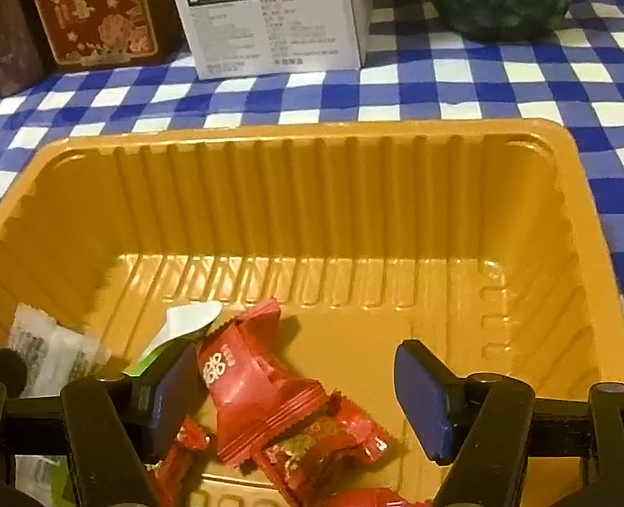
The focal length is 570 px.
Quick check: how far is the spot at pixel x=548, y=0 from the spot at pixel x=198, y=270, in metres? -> Estimated: 0.332 metres.
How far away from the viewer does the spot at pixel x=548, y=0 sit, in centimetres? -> Looks like 39.1 centimetres.
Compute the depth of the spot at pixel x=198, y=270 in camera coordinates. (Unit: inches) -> 11.9 inches or so.
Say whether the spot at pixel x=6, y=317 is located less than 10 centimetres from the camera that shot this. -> No.
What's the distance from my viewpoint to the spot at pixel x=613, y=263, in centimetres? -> I'd say 26.6 centimetres.
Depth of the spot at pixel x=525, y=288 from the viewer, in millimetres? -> Looks like 240 millimetres.
